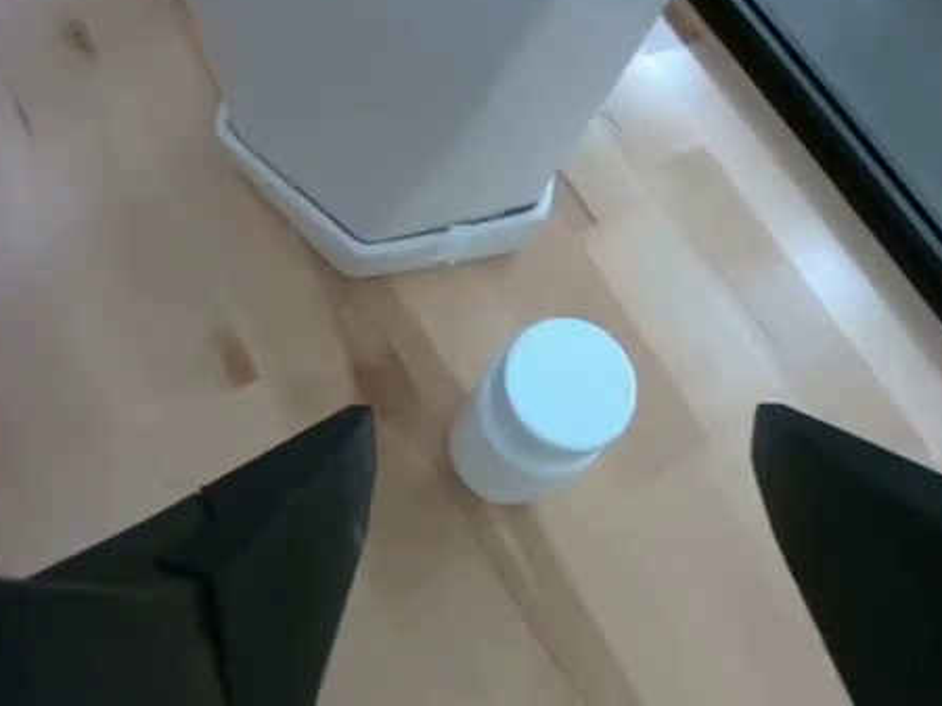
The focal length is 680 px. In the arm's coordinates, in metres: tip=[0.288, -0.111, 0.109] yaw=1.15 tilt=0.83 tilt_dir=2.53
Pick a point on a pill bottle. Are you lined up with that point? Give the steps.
Pill bottle: at (549, 407)
Where the gripper would land, going straight down: (469, 548)
Gap right in the image: about 0.009 m
Gap up in the image: about 0.025 m
Image right, in the arm's axes = (cos(yaw), sin(yaw)) = (cos(1.15), sin(1.15)) = (0.408, 0.913)
Image up, in the arm's axes = (-sin(yaw), cos(yaw)) = (-0.913, 0.408)
Move = gap right * image right + gap up * image up = 0.009 * (0.408, 0.913) + 0.025 * (-0.913, 0.408) = (-0.019, 0.018) m
New position = tip + move = (0.288, -0.111) + (-0.019, 0.018) = (0.269, -0.093) m
Length of the move = sqrt((-0.019)^2 + 0.018^2) = 0.026 m
Lined up (within 0.02 m)? 0.026 >= 0.02, so no
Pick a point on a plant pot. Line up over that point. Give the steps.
Plant pot: at (417, 78)
Where the gripper would land, going straight down: (469, 548)
Gap right in the image: about -0.032 m
Gap up in the image: about 0.090 m
Image right, in the arm's axes = (cos(yaw), sin(yaw)) = (cos(1.15), sin(1.15)) = (0.408, 0.913)
Image up, in the arm's axes = (-sin(yaw), cos(yaw)) = (-0.913, 0.408)
Move = gap right * image right + gap up * image up = -0.032 * (0.408, 0.913) + 0.090 * (-0.913, 0.408) = (-0.095, 0.008) m
New position = tip + move = (0.288, -0.111) + (-0.095, 0.008) = (0.193, -0.103) m
Length of the move = sqrt((-0.095)^2 + 0.008^2) = 0.095 m
Lined up already (within 0.02 m)? 0.095 >= 0.02, so no
